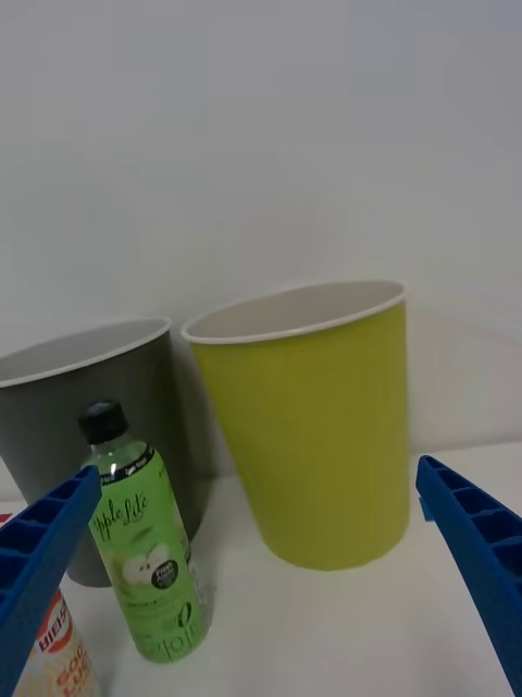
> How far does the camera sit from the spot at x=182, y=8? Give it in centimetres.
40.0 cm
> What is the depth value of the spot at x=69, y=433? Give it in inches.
13.7 in
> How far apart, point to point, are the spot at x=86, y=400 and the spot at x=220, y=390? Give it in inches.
4.2 in
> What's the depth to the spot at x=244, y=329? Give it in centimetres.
47.0 cm
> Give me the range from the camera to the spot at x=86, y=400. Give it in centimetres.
34.3 cm
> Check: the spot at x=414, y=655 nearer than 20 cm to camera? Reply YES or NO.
NO
